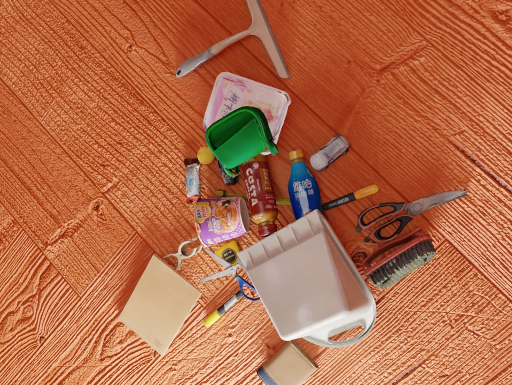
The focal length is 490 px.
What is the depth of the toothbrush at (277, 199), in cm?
108.1
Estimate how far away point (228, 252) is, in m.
1.09
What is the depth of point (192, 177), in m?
1.11
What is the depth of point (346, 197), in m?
1.00
